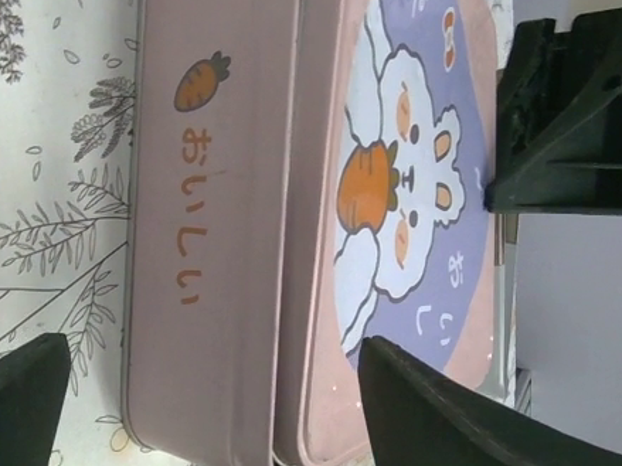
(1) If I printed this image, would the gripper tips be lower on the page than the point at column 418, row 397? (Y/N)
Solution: N
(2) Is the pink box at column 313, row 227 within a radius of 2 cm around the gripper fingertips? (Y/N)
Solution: N
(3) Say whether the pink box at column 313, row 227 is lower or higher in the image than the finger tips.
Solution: higher
